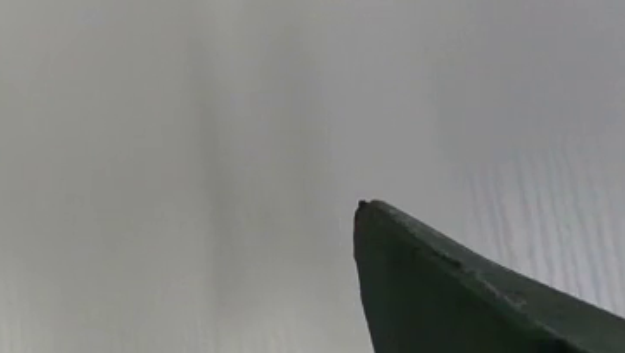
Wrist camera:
depth of point (364, 194): 31 cm
true distance point (485, 153) to point (0, 333): 21 cm
depth reading for point (78, 57): 32 cm
lens-to-point (360, 56) distance: 31 cm
